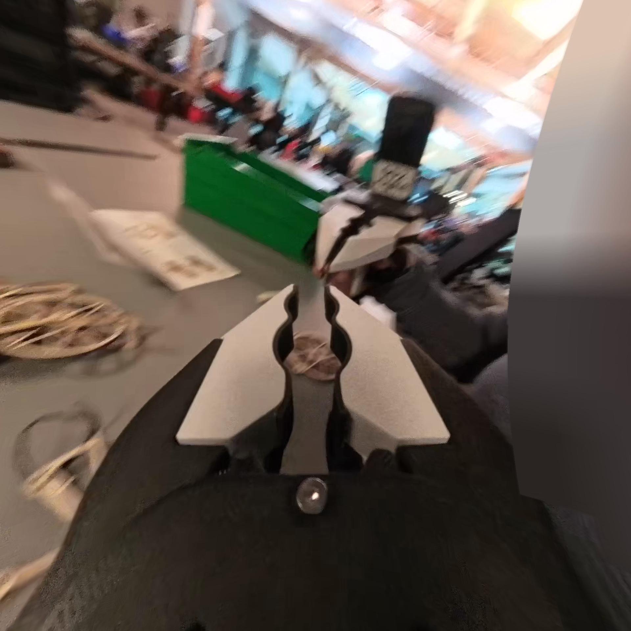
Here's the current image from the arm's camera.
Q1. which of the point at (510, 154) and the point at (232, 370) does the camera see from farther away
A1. The point at (510, 154).

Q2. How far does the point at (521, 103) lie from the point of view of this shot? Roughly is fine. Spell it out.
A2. Four hundred twenty centimetres.

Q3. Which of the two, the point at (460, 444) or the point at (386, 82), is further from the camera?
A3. The point at (386, 82).

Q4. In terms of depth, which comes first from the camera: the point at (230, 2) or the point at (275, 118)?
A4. The point at (275, 118).

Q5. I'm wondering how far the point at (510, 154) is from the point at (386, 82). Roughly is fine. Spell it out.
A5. Two hundred sixty-two centimetres.

